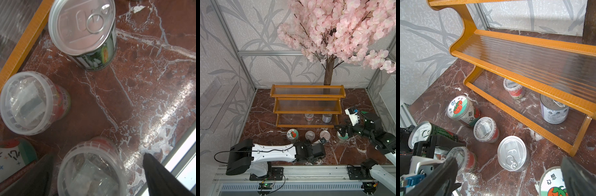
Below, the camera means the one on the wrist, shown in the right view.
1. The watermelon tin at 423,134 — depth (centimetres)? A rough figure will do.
Approximately 32 centimetres.
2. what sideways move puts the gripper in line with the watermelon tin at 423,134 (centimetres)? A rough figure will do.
For the watermelon tin at 423,134: 25 centimetres left.
